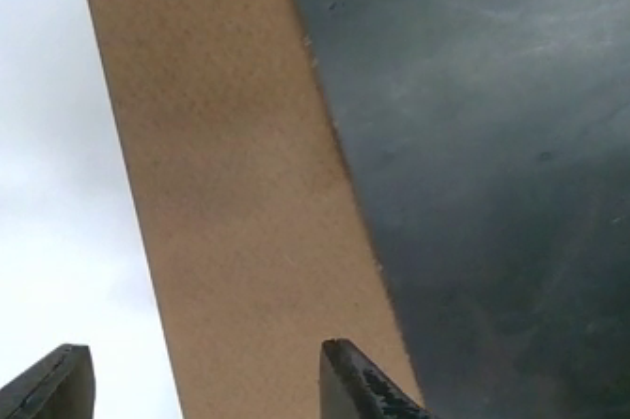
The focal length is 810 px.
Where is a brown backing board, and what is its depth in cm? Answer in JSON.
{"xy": [262, 260], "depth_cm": 18.6}
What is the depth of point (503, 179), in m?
0.175
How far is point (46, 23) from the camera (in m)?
0.159
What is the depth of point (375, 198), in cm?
17.7
